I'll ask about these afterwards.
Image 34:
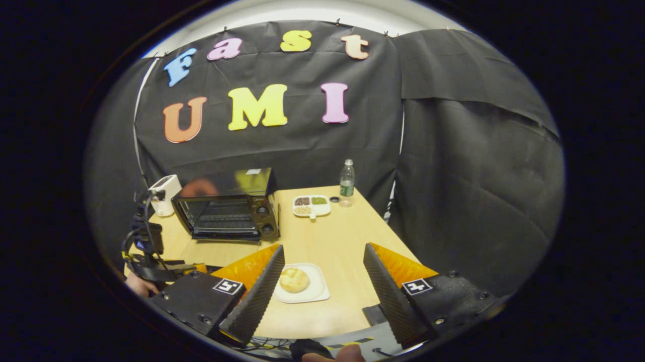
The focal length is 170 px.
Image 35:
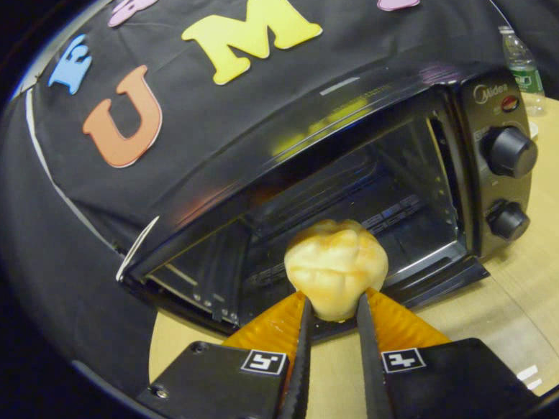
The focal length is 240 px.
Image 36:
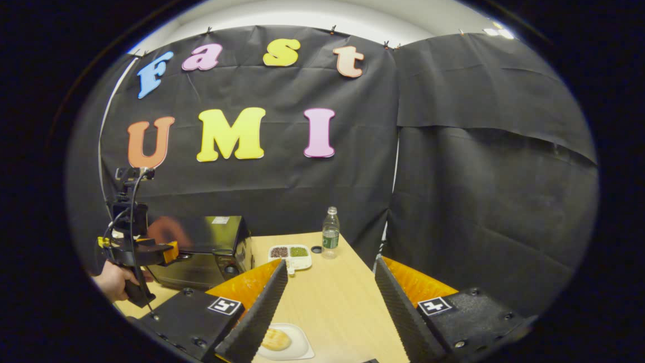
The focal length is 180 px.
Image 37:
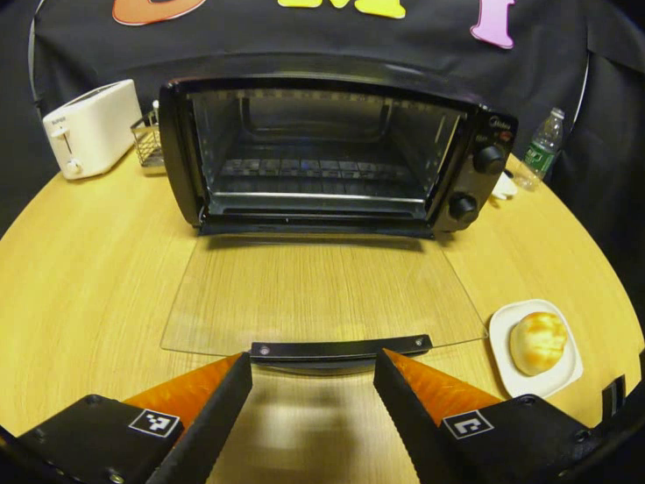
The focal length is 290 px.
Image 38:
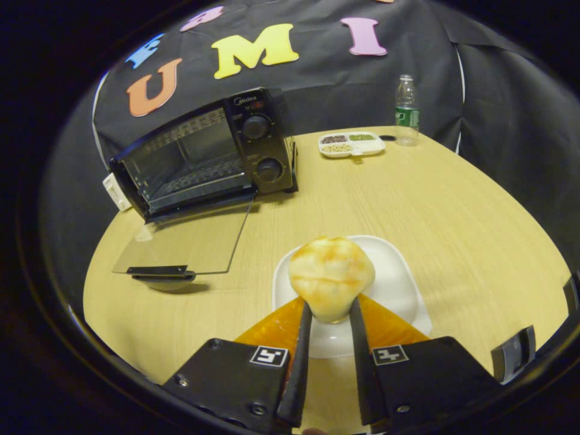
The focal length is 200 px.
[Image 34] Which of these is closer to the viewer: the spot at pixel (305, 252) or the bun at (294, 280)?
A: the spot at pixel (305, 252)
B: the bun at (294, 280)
B
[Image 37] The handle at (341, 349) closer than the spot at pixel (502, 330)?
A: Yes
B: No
A
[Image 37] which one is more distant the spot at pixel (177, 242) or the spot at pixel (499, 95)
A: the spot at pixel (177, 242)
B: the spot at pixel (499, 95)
B
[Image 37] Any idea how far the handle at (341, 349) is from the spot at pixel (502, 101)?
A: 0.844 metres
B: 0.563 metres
A
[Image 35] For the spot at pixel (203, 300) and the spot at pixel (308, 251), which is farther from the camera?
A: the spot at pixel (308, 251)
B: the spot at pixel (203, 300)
B
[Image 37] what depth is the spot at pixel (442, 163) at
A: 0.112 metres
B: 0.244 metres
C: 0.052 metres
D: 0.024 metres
B
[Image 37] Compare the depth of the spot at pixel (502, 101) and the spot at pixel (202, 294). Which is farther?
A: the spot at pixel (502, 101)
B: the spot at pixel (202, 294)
A
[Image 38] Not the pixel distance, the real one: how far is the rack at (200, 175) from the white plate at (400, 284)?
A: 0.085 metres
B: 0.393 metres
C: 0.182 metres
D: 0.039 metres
B
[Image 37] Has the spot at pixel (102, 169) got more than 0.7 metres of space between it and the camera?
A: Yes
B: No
B
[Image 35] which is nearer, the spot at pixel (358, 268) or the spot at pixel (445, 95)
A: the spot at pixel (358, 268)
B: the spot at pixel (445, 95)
B
